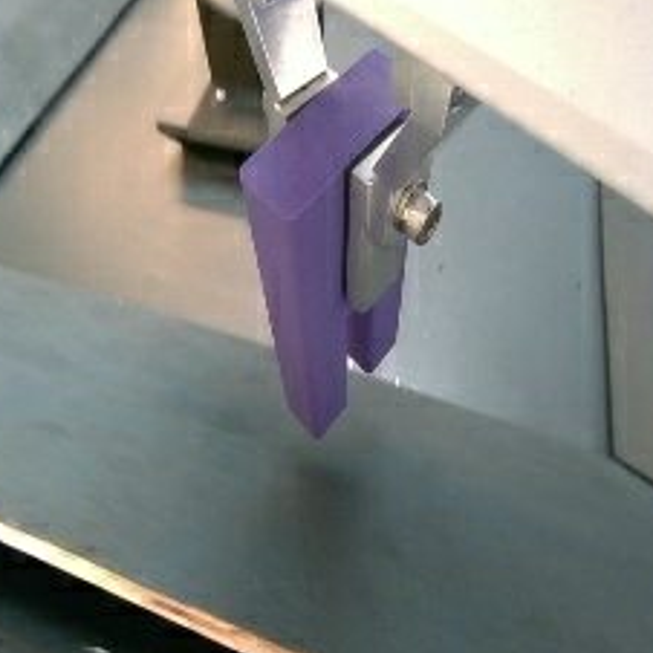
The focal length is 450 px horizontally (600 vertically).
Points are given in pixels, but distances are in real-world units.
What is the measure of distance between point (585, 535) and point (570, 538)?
0.010 m

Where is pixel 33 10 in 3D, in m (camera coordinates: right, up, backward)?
(-0.303, 0.245, -0.460)

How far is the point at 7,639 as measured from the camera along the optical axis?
118mm

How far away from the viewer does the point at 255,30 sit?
0.118 meters

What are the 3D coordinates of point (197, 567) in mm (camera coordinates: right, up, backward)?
(-37, -52, -128)

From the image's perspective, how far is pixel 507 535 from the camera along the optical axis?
17.5 centimetres

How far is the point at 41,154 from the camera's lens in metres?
0.429

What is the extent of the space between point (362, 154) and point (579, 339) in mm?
271

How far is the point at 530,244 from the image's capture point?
36.2 centimetres

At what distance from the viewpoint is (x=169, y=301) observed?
348 millimetres

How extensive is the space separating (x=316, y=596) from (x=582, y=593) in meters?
0.097

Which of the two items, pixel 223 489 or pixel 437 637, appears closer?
pixel 437 637

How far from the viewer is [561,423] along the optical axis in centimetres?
29.6

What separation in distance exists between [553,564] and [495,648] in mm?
55

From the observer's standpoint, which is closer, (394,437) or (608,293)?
(394,437)

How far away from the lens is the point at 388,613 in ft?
0.418

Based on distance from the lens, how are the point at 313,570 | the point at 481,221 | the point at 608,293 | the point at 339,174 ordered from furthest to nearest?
the point at 481,221 → the point at 608,293 → the point at 313,570 → the point at 339,174

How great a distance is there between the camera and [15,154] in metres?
0.430

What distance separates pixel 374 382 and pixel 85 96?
1.272 ft

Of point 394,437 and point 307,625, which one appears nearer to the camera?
point 307,625

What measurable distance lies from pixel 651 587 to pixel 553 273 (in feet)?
0.706

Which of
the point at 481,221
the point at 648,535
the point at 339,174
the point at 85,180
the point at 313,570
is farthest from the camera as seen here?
the point at 85,180

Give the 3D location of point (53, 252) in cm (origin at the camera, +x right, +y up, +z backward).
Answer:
(-23.0, 4.7, -37.4)
